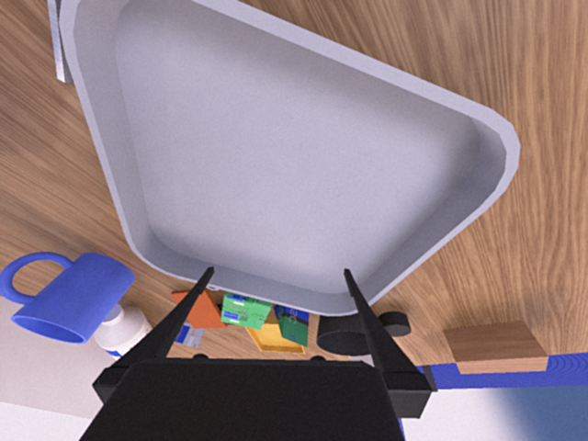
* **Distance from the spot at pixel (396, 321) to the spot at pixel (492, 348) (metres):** 0.127 metres
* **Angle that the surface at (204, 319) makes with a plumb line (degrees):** 75°
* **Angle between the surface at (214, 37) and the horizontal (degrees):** 0°
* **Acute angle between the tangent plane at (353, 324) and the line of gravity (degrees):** 6°
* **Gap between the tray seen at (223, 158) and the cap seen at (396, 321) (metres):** 0.074 metres
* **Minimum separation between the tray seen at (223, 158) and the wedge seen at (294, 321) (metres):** 0.032 metres
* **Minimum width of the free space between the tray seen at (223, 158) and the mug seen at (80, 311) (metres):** 0.097 metres
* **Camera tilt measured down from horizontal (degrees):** 49°
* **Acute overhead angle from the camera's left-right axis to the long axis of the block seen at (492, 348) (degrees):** 33°
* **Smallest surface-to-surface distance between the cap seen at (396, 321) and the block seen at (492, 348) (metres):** 0.063 metres
